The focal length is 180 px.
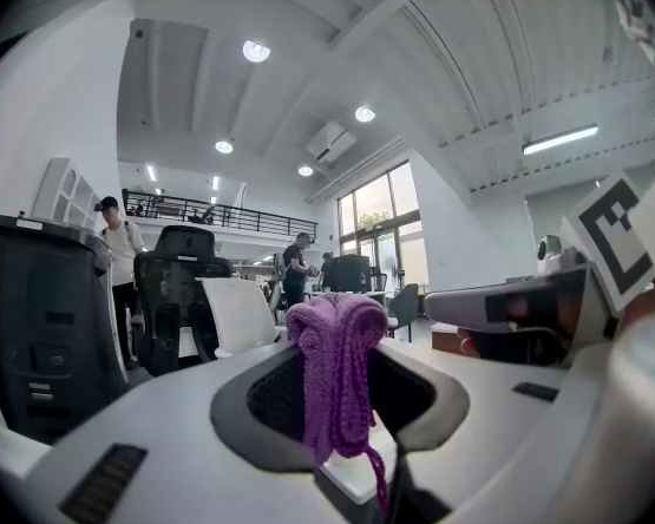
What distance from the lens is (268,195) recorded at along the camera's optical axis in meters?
6.038

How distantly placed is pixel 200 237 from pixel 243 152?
607.7 centimetres

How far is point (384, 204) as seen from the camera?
5167 mm

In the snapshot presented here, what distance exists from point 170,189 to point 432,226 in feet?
24.995

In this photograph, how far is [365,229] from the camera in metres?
5.709

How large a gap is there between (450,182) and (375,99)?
1.996 meters

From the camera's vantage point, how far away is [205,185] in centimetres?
496.7

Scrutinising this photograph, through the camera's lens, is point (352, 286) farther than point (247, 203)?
No

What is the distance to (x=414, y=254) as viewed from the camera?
4.446m

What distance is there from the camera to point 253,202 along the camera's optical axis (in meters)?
5.811

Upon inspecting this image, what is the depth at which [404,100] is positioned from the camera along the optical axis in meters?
1.249

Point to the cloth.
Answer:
[338, 365]

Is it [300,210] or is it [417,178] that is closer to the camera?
[417,178]

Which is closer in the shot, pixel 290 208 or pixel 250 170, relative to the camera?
pixel 250 170

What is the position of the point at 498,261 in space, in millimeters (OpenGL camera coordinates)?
(3416, -30, -2743)

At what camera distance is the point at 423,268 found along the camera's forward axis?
4256 mm

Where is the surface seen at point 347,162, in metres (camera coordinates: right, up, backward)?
(0.650, 3.280, -5.351)

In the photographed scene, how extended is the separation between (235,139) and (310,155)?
257.9 cm
